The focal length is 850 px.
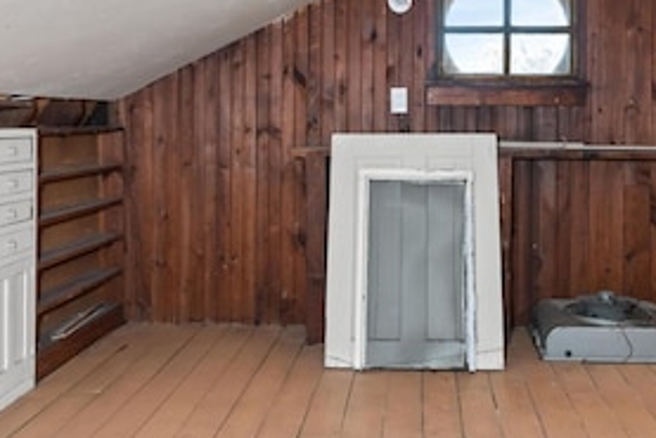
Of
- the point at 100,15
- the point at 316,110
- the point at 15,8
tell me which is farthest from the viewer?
the point at 316,110

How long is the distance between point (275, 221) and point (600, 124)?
1949 mm

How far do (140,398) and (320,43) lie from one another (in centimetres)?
221

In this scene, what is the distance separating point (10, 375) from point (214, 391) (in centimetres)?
84

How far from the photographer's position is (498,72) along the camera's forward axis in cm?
479

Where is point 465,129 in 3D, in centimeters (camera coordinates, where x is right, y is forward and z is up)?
(79, 482, 52)

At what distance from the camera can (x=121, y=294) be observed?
17.0 ft

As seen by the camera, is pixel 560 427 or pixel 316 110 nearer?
pixel 560 427

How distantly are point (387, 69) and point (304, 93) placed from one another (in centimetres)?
50

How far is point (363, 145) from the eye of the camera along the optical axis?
14.3 feet

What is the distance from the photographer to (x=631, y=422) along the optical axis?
10.9ft

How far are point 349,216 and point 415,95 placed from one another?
3.12 feet

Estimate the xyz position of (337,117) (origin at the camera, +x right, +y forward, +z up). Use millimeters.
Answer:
(63, 4890, 591)

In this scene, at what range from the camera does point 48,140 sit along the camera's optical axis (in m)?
4.33

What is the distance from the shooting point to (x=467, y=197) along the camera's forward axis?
4208 millimetres

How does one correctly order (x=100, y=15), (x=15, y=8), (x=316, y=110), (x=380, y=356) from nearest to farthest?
(x=15, y=8) < (x=100, y=15) < (x=380, y=356) < (x=316, y=110)

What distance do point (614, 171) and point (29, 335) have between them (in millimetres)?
3157

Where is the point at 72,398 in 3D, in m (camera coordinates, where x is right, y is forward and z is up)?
(-1.08, 3.80, -0.76)

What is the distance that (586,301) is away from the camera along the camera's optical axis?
14.8 feet

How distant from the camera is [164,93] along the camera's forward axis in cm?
503

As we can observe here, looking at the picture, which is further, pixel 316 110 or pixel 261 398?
pixel 316 110

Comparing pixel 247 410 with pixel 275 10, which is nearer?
pixel 247 410

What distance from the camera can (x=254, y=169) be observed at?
4.99 m
